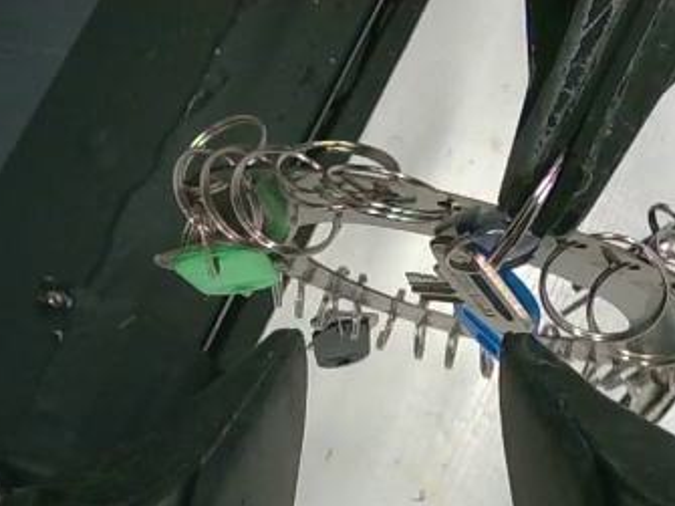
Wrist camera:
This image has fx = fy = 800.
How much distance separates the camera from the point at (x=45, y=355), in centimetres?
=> 41.0 centimetres
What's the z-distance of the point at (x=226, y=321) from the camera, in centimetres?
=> 41.3 centimetres
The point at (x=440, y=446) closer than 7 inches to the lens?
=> no
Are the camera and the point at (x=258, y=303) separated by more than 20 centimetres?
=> yes
